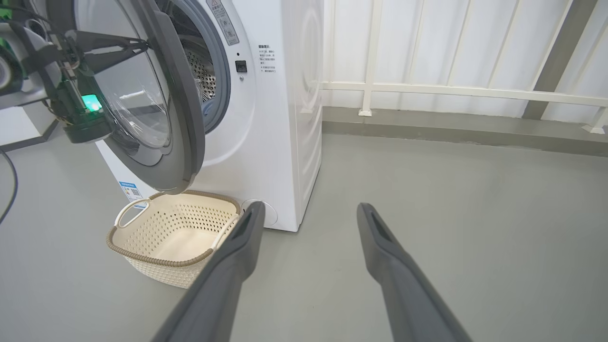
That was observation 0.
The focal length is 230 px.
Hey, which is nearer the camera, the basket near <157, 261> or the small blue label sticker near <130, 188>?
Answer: the basket
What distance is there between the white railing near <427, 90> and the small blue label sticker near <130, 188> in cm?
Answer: 124.1 cm
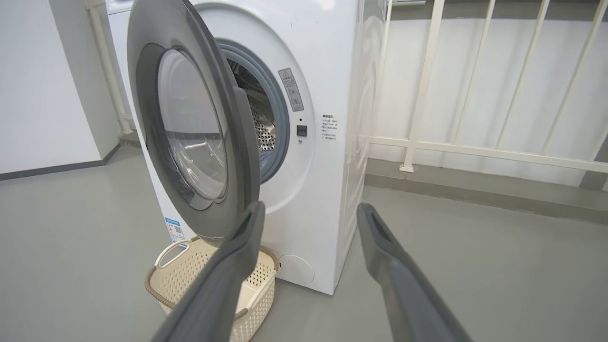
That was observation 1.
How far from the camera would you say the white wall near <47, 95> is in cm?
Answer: 116.8 cm
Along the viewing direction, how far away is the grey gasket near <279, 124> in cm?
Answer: 46.7 cm
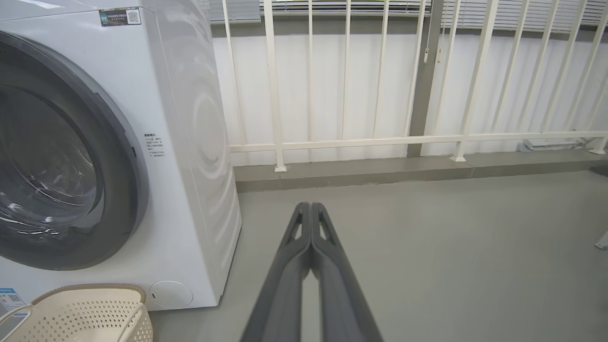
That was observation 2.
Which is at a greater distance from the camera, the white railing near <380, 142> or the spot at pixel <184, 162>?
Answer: the white railing near <380, 142>
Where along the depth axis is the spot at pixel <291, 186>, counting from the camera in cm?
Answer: 126.5 cm
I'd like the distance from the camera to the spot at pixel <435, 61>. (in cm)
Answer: 122.3 cm
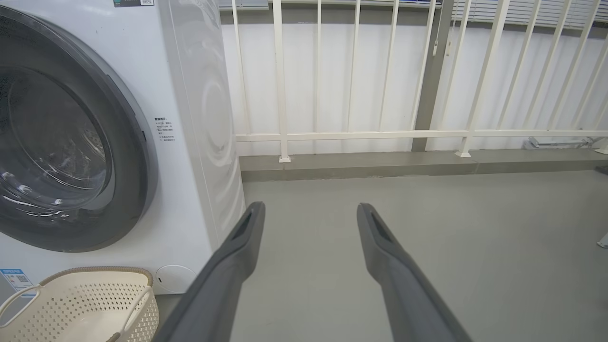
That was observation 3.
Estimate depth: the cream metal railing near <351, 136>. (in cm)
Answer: 126.1 cm
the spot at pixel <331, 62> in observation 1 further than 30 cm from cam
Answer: yes
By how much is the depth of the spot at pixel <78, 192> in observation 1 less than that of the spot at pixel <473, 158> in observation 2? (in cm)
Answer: 22.9 cm
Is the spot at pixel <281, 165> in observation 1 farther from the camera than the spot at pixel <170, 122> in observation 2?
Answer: yes
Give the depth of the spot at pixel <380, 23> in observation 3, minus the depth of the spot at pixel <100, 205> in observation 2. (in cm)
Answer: 66.8 cm
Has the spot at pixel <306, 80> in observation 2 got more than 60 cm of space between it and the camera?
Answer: yes
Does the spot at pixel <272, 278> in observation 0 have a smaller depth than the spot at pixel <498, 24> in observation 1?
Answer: yes
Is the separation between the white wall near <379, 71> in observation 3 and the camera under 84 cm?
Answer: no
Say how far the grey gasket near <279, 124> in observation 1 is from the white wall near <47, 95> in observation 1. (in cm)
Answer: 152.5 cm
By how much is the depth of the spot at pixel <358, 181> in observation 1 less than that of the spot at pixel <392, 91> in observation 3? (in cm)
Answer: 58.5 cm
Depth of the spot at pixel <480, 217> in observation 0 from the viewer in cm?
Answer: 68.6 cm
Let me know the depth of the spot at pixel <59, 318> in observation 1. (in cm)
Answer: 53.9 cm
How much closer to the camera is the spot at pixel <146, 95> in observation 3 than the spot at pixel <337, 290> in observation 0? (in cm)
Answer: 11.5 cm
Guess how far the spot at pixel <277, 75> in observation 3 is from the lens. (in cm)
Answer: 107.6 cm
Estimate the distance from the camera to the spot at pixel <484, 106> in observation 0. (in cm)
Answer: 116.3 cm
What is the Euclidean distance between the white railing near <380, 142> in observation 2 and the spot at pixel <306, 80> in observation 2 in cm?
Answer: 51.5 cm
